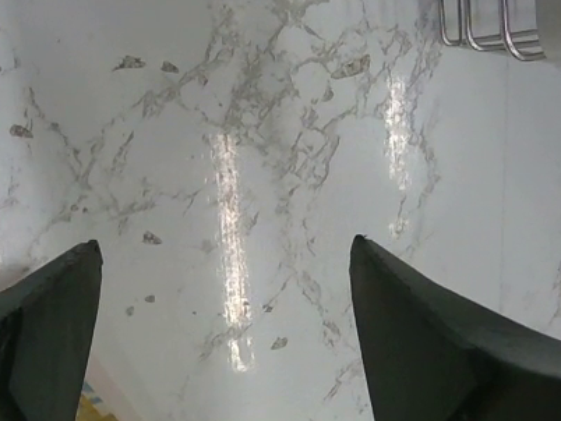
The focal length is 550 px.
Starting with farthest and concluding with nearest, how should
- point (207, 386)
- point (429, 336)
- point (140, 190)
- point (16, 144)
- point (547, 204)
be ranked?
1. point (547, 204)
2. point (207, 386)
3. point (140, 190)
4. point (16, 144)
5. point (429, 336)

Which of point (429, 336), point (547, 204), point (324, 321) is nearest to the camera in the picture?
point (429, 336)

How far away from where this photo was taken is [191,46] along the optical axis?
0.28 metres

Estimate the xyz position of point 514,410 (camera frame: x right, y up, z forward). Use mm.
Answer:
(27, -24, 68)

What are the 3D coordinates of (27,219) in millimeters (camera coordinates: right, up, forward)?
(-125, -5, 260)

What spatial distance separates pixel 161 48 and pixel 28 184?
0.311ft

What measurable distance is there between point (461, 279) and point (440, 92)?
0.415 feet

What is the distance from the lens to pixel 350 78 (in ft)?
1.04

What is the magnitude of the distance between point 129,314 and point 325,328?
0.402 feet

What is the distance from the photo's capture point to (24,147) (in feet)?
0.83

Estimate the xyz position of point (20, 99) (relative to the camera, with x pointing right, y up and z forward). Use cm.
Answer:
(-12.4, 5.3, 24.8)

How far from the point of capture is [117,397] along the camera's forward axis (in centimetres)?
29.9

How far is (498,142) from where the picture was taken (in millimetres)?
369

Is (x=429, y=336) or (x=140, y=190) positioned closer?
(x=429, y=336)

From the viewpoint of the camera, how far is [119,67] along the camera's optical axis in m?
0.26

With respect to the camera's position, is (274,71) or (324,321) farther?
(324,321)

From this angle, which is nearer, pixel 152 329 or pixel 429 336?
pixel 429 336

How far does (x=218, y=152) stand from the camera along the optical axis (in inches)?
11.55

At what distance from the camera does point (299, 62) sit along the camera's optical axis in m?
0.30

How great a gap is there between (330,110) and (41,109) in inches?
6.17

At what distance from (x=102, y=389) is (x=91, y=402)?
2.6cm

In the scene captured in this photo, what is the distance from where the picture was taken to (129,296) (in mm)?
290

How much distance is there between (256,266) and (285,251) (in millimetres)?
20
